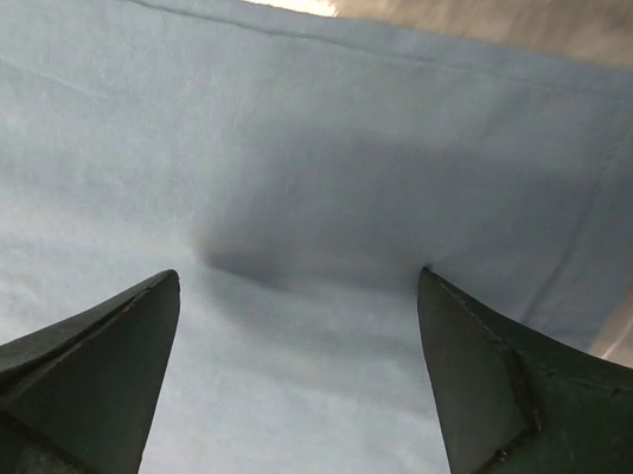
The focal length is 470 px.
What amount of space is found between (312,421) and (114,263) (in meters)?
0.099

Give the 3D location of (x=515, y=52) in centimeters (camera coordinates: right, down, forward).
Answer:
(5.1, -4.8, 11.9)

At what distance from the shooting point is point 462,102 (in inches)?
4.98

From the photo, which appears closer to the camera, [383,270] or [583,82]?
[583,82]

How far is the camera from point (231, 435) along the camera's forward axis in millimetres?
202

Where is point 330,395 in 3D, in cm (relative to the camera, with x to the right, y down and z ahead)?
(0.5, 6.1, 18.1)

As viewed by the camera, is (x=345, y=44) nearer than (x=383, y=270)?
Yes

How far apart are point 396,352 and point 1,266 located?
159 millimetres

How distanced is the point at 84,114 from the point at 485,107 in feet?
0.406

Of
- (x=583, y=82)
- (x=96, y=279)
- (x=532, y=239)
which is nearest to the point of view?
(x=583, y=82)

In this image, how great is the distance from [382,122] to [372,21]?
2.7 cm

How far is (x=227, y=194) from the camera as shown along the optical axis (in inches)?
5.99

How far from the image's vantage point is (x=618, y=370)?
2.86 inches

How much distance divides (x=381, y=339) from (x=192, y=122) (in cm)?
9.7

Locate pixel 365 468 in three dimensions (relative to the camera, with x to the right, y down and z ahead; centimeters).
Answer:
(2.0, 9.6, 19.5)

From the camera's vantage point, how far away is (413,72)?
0.412ft

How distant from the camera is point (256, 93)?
0.446 ft

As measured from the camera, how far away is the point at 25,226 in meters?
0.174

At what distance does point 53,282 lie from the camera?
18.3 centimetres

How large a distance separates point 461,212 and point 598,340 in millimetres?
62

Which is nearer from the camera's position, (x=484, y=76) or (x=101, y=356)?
(x=101, y=356)

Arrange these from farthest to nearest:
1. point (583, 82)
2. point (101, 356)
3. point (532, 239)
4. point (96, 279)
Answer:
point (96, 279), point (532, 239), point (583, 82), point (101, 356)

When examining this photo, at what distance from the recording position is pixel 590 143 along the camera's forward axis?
125 mm
